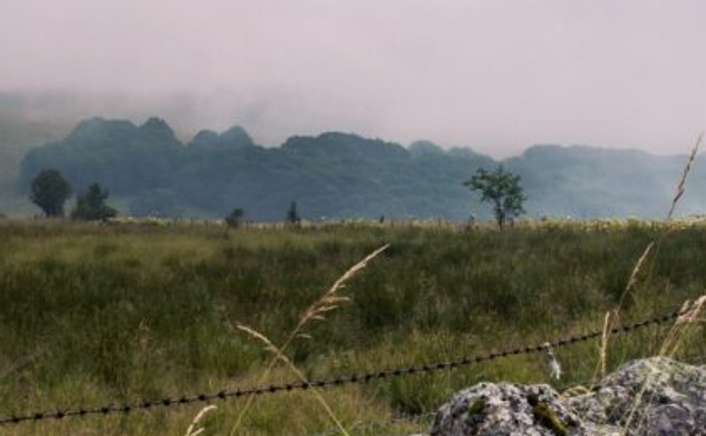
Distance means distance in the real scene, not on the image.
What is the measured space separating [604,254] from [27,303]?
9.26 metres

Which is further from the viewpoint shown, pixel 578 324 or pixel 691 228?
pixel 691 228

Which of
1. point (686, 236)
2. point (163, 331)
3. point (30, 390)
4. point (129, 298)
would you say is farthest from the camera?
point (686, 236)

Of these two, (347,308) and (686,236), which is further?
(686,236)

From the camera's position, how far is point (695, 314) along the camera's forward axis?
487 cm

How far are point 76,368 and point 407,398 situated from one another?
2.76 m

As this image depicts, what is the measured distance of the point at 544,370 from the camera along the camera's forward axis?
8.41 meters

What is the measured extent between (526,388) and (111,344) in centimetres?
563

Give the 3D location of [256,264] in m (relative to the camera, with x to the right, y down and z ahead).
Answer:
(-1.46, 0.72, 16.83)

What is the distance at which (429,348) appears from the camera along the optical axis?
9.54 meters

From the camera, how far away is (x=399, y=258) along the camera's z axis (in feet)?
58.0

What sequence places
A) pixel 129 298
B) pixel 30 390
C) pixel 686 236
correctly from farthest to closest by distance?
pixel 686 236
pixel 129 298
pixel 30 390

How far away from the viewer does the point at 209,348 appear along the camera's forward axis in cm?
925

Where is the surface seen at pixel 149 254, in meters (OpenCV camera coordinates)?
(-3.58, 0.65, 19.46)

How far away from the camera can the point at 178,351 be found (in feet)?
30.4

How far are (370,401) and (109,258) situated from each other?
11640 mm

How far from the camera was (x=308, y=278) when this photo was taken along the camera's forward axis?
14747 millimetres

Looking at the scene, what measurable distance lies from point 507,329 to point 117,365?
3.90 metres

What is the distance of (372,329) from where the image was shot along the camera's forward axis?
11.1 metres

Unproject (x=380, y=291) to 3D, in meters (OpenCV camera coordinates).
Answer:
(0.30, 0.83, 12.55)

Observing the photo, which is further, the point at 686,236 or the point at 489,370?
the point at 686,236

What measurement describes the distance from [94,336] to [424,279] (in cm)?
484

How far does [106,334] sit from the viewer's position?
9.95m
